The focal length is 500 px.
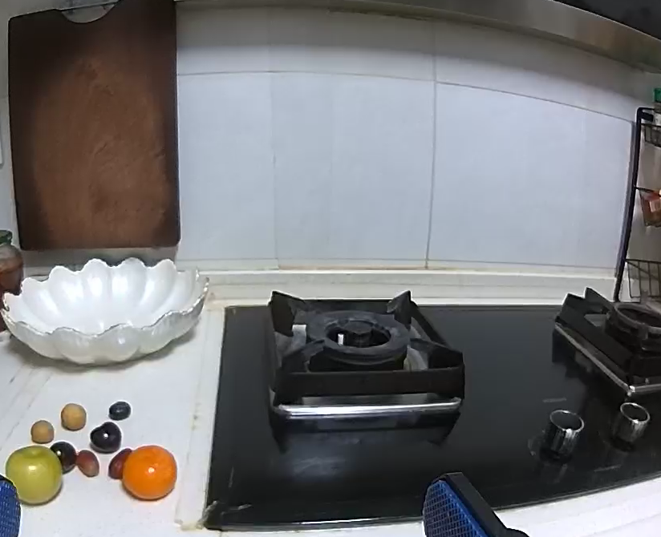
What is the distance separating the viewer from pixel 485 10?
630mm

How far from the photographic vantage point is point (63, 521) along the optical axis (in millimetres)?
298

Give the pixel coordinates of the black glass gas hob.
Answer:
(457, 410)

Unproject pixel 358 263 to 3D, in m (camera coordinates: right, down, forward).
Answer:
(0.047, -0.009, 0.809)

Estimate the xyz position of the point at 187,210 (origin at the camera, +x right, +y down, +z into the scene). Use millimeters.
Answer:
(-217, -92, 738)

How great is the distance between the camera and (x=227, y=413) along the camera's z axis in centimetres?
46.2

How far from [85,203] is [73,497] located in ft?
1.585

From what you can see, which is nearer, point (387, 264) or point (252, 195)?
point (252, 195)

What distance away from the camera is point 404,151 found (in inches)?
30.19

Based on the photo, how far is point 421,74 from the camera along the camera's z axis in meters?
0.734

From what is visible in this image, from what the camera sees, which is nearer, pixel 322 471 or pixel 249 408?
pixel 322 471

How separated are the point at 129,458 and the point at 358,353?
0.258 meters

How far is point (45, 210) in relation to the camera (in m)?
0.667

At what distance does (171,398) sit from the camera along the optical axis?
1.593ft

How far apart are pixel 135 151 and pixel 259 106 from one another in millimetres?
194

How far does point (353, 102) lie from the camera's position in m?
0.731

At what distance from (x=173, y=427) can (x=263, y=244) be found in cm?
39.0
